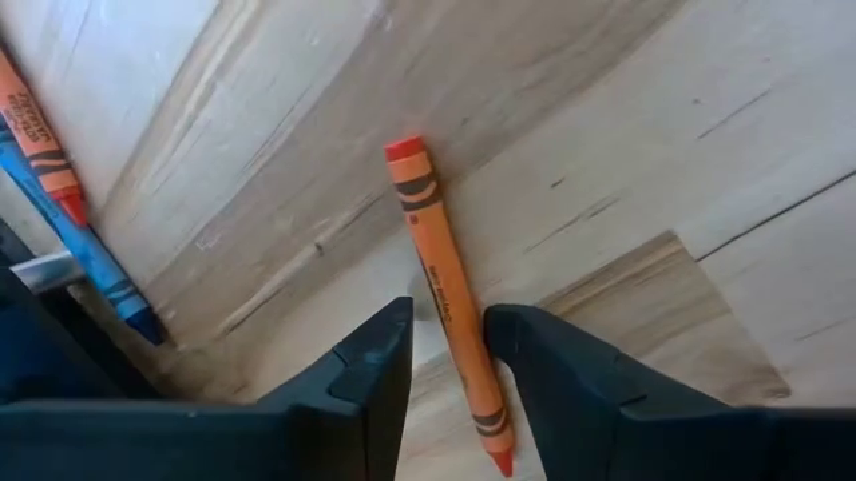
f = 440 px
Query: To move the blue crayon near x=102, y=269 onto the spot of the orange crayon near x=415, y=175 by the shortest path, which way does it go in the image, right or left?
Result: right
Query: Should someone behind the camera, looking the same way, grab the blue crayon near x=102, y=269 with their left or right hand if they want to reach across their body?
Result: right
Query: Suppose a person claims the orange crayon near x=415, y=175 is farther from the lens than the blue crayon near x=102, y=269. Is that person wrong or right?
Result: wrong
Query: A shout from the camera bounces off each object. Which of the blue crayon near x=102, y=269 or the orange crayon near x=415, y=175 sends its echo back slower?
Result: the blue crayon
